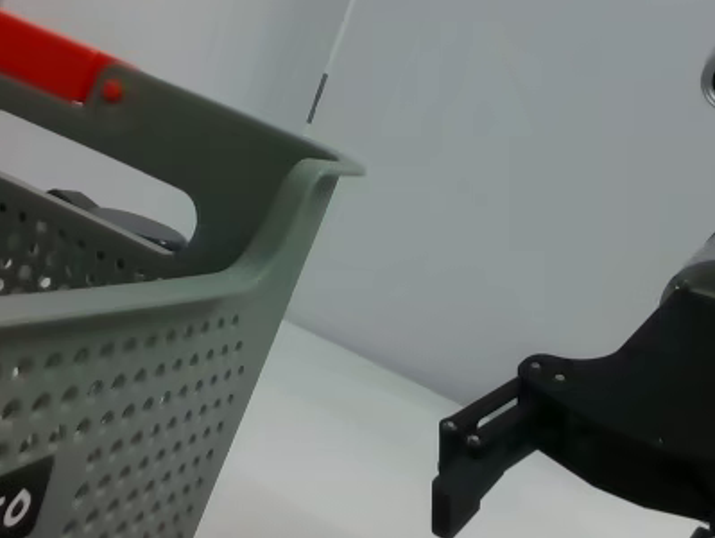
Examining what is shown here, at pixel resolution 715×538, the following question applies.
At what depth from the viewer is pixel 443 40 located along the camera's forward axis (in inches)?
32.97

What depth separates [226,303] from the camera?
31.0 cm

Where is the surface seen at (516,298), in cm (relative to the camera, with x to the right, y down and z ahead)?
(12.2, 2.3, 83.6)

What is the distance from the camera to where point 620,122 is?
799 millimetres

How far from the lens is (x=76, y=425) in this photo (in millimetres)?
263

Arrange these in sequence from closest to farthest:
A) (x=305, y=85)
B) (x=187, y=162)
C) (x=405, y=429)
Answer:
1. (x=187, y=162)
2. (x=405, y=429)
3. (x=305, y=85)

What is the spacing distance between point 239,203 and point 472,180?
1.505 ft

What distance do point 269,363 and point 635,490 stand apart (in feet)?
1.467

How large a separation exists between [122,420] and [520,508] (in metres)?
0.432

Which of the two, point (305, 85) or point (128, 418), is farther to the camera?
point (305, 85)

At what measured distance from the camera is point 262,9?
2.480ft

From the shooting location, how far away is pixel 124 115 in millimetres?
425

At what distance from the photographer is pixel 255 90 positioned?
0.788 meters

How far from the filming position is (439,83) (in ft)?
2.760

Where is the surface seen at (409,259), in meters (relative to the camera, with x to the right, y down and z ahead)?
(0.041, -0.008, 0.863)

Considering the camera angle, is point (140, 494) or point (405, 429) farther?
point (405, 429)

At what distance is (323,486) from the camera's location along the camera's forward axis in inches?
23.52

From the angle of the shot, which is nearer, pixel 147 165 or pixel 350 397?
pixel 147 165

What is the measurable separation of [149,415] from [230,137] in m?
0.140

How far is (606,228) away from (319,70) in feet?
0.844

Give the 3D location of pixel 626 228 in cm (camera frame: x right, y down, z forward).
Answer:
(19.8, -3.0, 80.4)

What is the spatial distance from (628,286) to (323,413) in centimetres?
25.5

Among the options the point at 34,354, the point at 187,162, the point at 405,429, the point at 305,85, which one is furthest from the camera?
the point at 305,85
